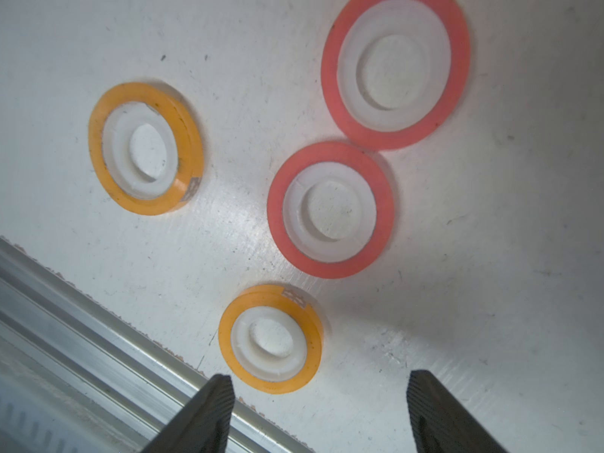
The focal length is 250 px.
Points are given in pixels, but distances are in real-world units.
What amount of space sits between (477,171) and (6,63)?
22.3cm

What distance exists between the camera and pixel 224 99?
4.38 inches

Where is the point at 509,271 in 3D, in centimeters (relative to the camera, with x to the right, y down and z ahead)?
(8.7, 1.7, 10.6)

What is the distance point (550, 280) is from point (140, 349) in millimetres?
208

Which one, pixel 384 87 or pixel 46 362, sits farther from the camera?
pixel 46 362

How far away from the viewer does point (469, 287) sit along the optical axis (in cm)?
10.9

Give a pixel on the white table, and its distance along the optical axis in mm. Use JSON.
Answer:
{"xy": [511, 235], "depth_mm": 103}

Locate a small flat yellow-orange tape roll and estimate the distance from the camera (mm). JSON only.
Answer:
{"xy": [270, 339], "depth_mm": 130}

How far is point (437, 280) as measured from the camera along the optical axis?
0.111 meters

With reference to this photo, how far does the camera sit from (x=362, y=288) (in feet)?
0.384

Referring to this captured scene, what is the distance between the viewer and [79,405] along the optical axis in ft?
0.532

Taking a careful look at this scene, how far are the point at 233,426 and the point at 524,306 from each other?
160mm

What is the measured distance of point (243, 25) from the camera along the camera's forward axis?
10.5cm

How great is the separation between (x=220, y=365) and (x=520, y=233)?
15.5 centimetres

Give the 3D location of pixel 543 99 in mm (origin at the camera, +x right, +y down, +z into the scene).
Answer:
(87, -43, 94)

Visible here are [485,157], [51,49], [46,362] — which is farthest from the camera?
[46,362]

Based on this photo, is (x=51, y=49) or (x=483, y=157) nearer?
(x=483, y=157)

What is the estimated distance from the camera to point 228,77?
0.358ft

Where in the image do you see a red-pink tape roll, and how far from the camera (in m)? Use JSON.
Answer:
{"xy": [330, 209], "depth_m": 0.111}

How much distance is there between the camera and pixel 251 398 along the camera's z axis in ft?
0.456
